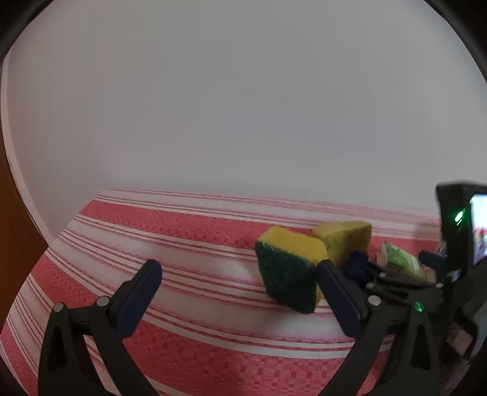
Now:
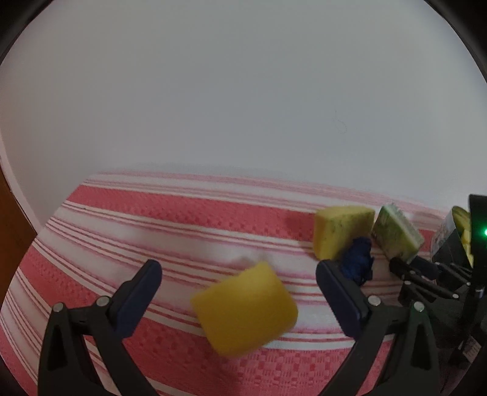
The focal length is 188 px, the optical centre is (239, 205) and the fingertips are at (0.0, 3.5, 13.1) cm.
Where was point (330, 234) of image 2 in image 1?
[325, 250]
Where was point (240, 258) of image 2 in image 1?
[244, 272]
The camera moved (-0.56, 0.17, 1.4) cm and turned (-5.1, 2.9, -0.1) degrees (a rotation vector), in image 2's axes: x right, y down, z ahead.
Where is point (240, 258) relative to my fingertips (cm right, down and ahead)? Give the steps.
Same point in image 1: (244, 272)
Lens distortion: small
Without the rotation = (244, 272) rotated by (5.1, -2.9, 0.1) degrees = (234, 254)
Shift in x = 234 − 240 = -6 px, too small to triangulate
Depth by eye ≈ 17.5 cm
Right of the camera = (x − centre x) × depth / focal length = (240 − 239) × 17.5 / 188 = 0.1 cm
Down from the camera = (y − centre y) × depth / focal length = (258 − 205) × 17.5 / 188 = 4.9 cm
Offset = (right, down, depth) − fingertips = (0.1, 4.9, 17.5) − (0.0, 3.5, 13.1) = (0.1, 1.4, 4.4) cm
Is that point where the fingertips would close? no
